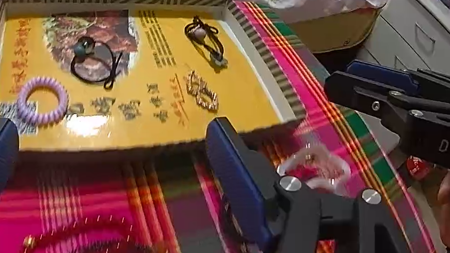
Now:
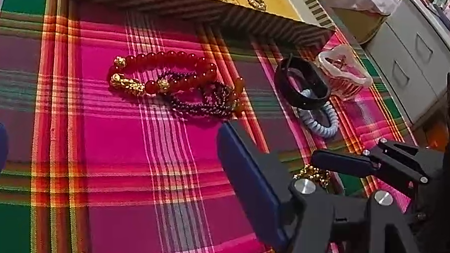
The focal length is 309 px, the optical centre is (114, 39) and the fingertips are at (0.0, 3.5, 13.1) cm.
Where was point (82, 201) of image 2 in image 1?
out of view
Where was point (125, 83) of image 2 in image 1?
out of view
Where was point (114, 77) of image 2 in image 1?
out of view
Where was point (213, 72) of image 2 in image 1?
[136, 232]
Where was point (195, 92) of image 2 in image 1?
out of view
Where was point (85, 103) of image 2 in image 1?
out of view
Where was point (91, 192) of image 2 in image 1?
out of view
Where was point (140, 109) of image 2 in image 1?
out of view
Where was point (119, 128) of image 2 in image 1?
out of view
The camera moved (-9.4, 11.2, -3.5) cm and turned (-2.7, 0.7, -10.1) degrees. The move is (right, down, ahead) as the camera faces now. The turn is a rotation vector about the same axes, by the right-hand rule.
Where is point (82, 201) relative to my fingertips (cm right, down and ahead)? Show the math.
Match in image 1: out of view, so can't triangulate
Estimated depth ≈ 15.1 cm
Right of the camera ≈ -1.7 cm
Down from the camera ≈ 8.8 cm
Offset = (right, down, depth) - fingertips = (-1.7, 8.8, 15.1) - (0.0, 3.5, 13.1) = (-1.7, 5.3, 2.0) cm
Would the fingertips close on that exact spot? no
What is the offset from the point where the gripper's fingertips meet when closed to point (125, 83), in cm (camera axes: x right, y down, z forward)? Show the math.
Match in image 1: out of view, so can't triangulate
Estimated depth ≈ 21.2 cm
Right of the camera = (x - centre x) * depth / focal length = (125 - 114) * 21.2 / 309 = 0.8 cm
Down from the camera = (y - centre y) * depth / focal length = (83 - 39) * 21.2 / 309 = 3.0 cm
Offset = (right, down, depth) - fingertips = (0.8, 3.0, 21.2) - (0.0, 3.5, 13.1) = (0.8, -0.5, 8.1) cm
Would the fingertips close on that exact spot? no
